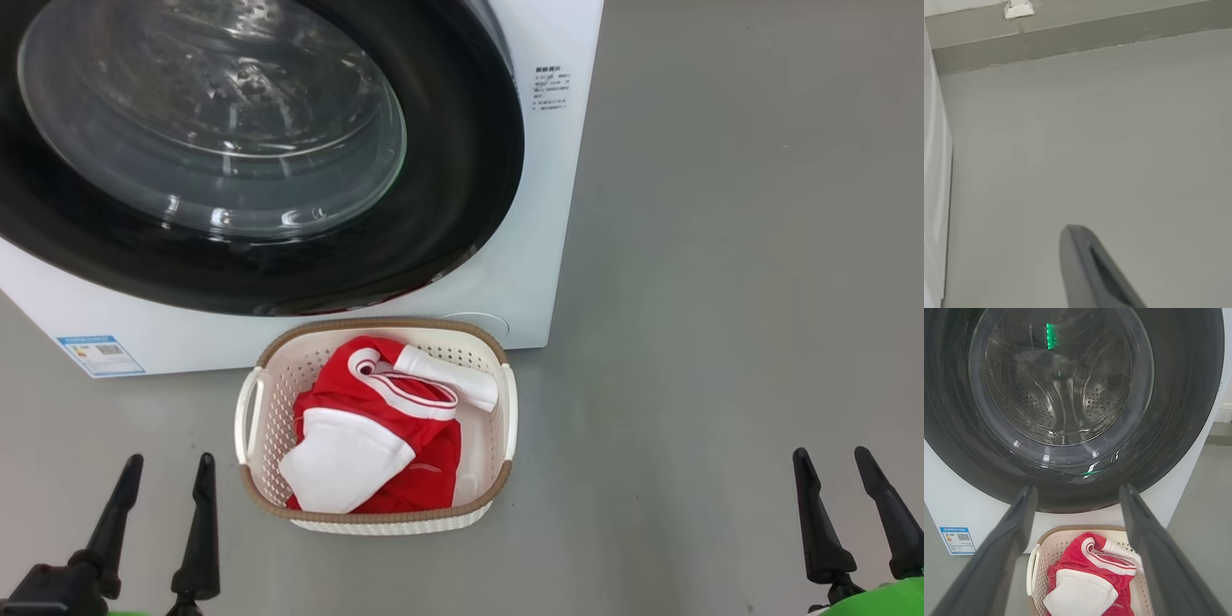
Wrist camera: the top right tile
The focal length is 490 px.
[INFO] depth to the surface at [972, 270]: 0.665 meters.
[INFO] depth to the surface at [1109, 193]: 0.791 meters.
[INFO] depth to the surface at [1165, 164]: 0.837 meters.
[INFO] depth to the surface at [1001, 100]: 1.053 meters.
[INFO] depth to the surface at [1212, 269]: 0.659 meters.
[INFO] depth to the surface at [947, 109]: 1.034 meters.
